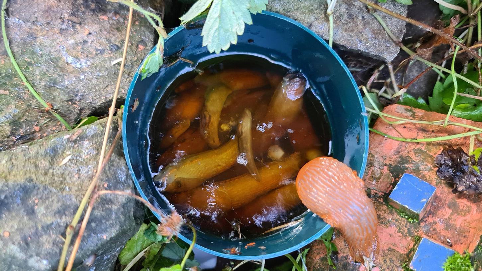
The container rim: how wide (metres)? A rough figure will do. 0.10 m
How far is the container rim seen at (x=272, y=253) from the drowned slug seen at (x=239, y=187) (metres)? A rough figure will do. 0.05 m
